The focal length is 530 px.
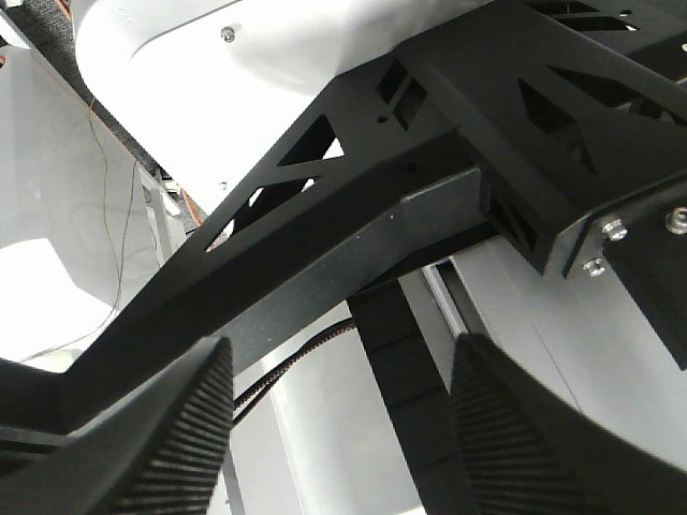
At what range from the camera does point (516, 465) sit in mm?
86

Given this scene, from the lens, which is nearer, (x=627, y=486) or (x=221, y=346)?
(x=627, y=486)

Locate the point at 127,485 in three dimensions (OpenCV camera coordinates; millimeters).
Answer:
(-26, 30, 65)

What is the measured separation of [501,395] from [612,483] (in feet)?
0.091

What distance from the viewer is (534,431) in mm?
80

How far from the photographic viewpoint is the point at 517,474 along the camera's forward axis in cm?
8.5

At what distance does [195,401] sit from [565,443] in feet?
0.195

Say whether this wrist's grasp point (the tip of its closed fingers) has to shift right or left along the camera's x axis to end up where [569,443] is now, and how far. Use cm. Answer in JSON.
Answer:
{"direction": "right", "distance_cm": 3.2}

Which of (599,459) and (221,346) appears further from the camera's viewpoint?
(221,346)

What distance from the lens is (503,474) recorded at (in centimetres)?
9.2

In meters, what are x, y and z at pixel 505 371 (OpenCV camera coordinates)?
(0.030, 0.025, 0.098)

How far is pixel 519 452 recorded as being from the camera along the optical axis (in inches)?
3.34

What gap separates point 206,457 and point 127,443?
0.093 ft

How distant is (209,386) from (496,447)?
5.4cm

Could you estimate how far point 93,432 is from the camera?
79 mm

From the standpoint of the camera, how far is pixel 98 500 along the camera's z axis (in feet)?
0.199

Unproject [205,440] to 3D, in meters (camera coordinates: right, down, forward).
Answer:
(-0.025, 0.038, 0.099)

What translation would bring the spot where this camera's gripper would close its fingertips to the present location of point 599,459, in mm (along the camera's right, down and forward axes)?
(34, -2, -49)

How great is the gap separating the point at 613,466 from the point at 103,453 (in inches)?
2.67

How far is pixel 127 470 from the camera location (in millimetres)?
68

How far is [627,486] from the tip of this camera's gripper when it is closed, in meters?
0.066

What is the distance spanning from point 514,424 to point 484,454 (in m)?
0.017

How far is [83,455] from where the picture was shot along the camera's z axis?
0.072 meters
